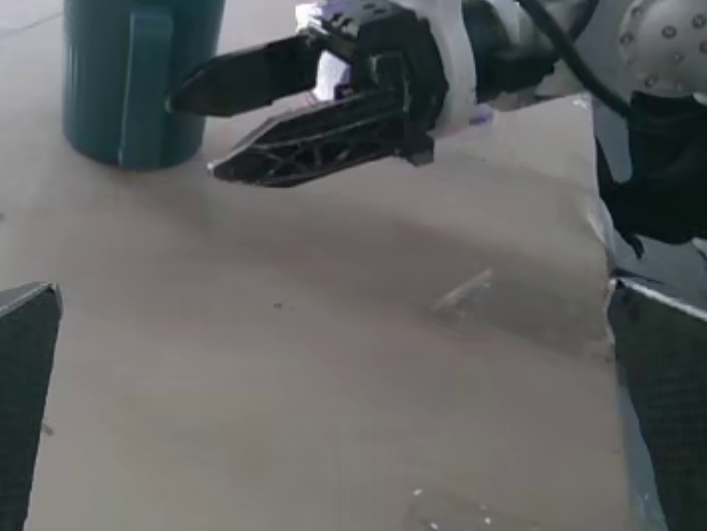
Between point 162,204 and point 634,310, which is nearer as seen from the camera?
point 634,310

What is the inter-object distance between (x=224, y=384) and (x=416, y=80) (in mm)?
148

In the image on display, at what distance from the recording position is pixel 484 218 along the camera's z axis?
41.3cm

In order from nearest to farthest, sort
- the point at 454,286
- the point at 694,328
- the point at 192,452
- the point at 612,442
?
the point at 694,328 → the point at 192,452 → the point at 612,442 → the point at 454,286

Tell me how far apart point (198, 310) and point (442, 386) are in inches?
3.69

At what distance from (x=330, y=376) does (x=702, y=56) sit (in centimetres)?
21.6

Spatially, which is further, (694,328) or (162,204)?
(162,204)

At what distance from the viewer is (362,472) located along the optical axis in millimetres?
246

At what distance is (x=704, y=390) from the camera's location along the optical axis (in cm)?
8.5

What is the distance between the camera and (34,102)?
415 millimetres

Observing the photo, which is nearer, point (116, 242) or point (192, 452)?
point (192, 452)

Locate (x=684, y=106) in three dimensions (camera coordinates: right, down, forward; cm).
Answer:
(15.0, -7.3, 37.7)

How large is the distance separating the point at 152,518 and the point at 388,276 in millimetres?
164

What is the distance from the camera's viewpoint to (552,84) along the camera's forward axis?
1.217 ft

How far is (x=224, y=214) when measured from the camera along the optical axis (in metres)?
0.357

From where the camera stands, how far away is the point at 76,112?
365 millimetres

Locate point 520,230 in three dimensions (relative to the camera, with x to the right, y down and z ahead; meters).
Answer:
(0.083, -0.018, 0.411)

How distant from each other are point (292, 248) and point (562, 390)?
124 mm

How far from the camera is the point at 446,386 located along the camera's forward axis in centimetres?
29.1

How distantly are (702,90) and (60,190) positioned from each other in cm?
29.0

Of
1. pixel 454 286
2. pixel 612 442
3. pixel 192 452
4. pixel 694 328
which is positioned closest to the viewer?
pixel 694 328

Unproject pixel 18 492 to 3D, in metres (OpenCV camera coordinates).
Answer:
(-0.036, 0.025, 0.082)

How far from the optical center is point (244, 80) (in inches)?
14.39
